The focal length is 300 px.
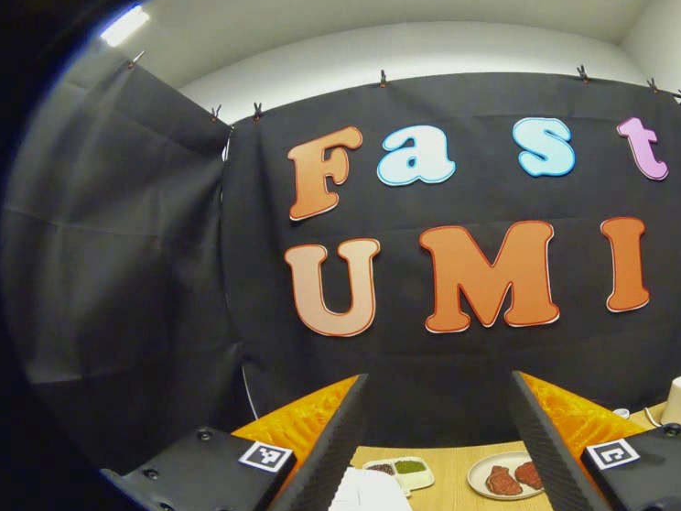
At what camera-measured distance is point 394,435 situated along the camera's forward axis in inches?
28.34

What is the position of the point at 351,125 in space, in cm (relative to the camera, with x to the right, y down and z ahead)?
(0.7, -53.9, 98.8)

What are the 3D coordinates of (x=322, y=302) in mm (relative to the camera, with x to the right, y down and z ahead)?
(-61, 166, 920)

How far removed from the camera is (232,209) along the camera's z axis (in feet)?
3.836

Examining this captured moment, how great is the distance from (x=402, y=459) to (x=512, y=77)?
142.6 centimetres

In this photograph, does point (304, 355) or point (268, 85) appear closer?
point (304, 355)

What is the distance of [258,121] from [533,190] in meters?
1.216

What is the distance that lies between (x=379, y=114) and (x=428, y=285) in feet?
2.301

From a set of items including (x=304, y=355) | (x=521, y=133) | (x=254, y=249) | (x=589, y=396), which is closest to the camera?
(x=589, y=396)

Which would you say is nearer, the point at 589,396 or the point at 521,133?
the point at 589,396

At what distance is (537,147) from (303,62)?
1309 mm

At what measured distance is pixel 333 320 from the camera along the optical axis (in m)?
0.890

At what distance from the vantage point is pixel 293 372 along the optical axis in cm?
100.0

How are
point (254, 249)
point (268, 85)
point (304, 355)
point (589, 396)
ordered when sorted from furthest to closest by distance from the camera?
point (268, 85) → point (254, 249) → point (304, 355) → point (589, 396)

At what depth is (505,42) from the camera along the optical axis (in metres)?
0.830

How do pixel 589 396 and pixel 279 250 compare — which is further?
pixel 279 250

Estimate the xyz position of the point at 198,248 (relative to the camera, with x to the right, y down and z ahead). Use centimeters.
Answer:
(-55.0, -3.0, 102.2)

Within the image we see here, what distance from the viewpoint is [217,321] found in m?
1.032

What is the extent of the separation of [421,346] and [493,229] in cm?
40.7

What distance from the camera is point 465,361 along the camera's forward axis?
2.154ft

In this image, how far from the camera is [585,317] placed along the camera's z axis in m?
0.516

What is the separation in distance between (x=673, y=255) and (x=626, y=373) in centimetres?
41.3

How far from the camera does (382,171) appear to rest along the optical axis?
34.75 inches
